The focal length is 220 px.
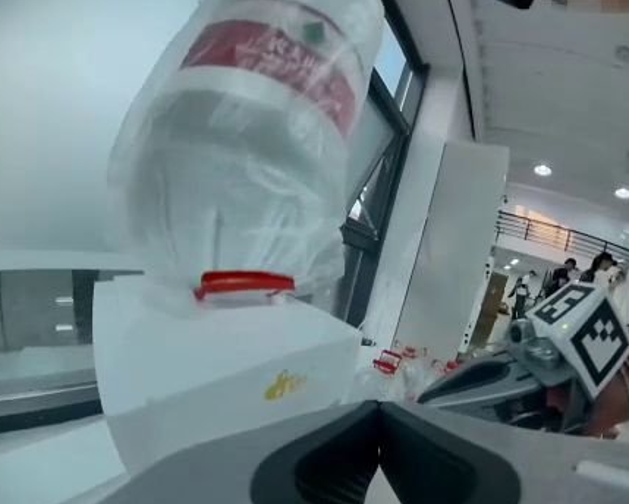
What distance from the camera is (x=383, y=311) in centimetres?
135.2

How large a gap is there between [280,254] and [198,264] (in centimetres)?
8.1

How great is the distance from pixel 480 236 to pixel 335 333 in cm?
123.2

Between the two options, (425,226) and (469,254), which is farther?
(425,226)

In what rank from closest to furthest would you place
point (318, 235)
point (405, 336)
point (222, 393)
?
point (222, 393) → point (318, 235) → point (405, 336)

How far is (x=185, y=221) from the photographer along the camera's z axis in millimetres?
194

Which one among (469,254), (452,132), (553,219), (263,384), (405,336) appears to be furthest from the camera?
(553,219)

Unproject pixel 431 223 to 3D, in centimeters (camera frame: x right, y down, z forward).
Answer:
(71.5, -20.2, 126.1)

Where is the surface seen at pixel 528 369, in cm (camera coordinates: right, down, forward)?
(16.4, 8.9, 10.4)

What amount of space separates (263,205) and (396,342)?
1.336 metres

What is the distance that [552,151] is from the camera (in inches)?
63.39

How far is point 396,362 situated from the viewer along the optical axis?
0.904 metres

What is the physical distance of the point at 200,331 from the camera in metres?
0.189

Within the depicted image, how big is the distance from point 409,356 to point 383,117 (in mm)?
1489

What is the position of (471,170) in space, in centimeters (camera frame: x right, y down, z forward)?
(93.1, -55.7, 114.7)

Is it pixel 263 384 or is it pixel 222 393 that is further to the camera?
pixel 263 384

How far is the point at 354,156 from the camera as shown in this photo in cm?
134.3

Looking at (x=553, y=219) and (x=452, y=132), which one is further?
(x=553, y=219)

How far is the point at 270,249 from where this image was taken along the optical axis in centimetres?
23.4

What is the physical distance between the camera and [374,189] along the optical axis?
4.970ft

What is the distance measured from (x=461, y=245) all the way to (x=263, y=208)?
4.192 ft

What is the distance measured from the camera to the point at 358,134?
1280 millimetres

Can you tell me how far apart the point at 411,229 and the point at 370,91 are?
854 millimetres
